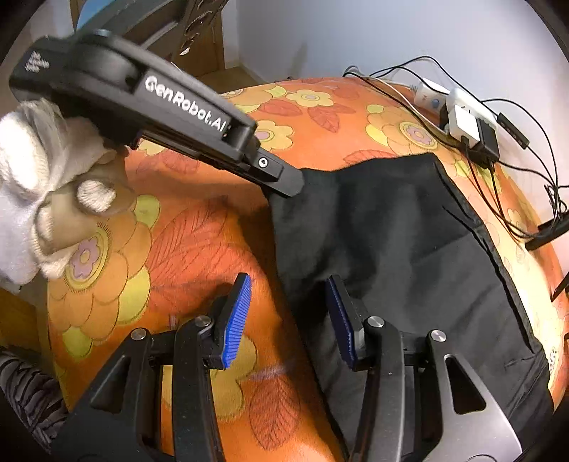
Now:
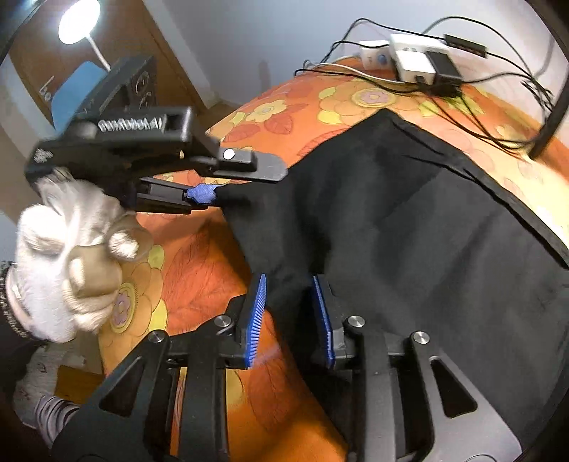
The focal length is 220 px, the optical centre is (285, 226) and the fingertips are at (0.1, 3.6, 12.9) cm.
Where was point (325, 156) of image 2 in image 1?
[371, 174]
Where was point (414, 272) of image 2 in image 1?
[431, 314]
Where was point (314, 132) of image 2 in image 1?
[361, 143]
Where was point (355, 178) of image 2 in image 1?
[395, 207]
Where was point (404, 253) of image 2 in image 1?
[427, 296]
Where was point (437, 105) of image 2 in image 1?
[471, 169]
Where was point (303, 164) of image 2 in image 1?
[349, 172]
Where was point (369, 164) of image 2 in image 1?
[409, 200]
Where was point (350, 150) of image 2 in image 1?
[394, 179]
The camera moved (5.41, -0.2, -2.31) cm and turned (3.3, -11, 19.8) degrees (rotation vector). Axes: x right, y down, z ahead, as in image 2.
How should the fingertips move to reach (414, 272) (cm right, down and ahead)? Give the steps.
Match in image 1: (431, 314)
Lens distortion: too large to triangulate
Depth ≈ 11.1 cm
Right of the camera ≈ 7.5 cm
Down from the camera ≈ 2.7 cm
From the fingertips = (right, down, depth) - fingertips = (7.5, 2.7, 11.1) - (0.1, 3.6, 12.9) = (7.4, -0.9, -1.8) cm
Between the fingers? no
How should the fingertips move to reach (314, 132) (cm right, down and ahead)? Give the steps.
Match in image 1: (361, 143)
Lens distortion: small
Corrected for the turn = (361, 143) rotated by (-3.3, 11, -19.8) degrees = (375, 122)
Parallax in x = 375 - 314 = 61 px
Pixels from centre = 375 - 285 = 90 px
Depth = (focal length × move right - pixels from centre × move ahead) / parallax = (220 × 5.41 - 90 × (-2.31)) / 61 = (1190.2 - (-207.9)) / 61 = 1398.1 / 61 = 22.9 cm
Right of the camera ≈ 3.3 cm
Down from the camera ≈ -10.7 cm
From the fingertips = (right, down, depth) - fingertips = (3.3, -10.7, 22.9) - (0.1, 3.6, 12.9) = (3.2, -14.3, 10.0) cm
Between the fingers? no
